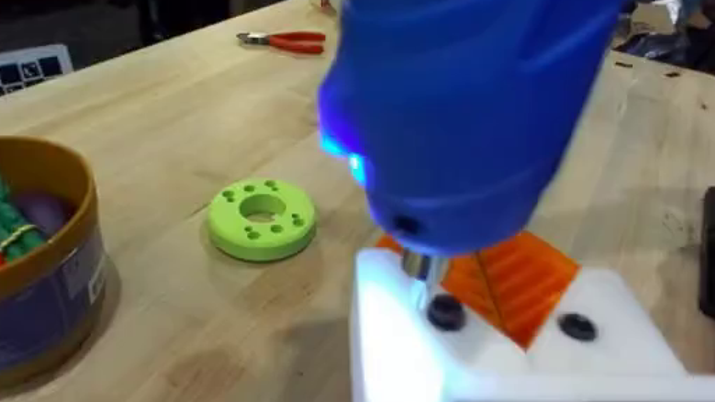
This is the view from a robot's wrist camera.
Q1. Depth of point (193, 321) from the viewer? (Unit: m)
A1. 0.34 meters

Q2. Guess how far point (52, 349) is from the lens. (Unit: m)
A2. 0.28 meters

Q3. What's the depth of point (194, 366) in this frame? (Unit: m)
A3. 0.31 meters

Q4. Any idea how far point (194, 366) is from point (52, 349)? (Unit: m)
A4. 0.08 meters

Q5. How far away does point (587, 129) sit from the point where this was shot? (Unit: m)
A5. 0.63 meters

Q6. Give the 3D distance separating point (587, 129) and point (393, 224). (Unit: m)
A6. 0.59 meters

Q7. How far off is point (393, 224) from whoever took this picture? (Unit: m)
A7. 0.11 meters

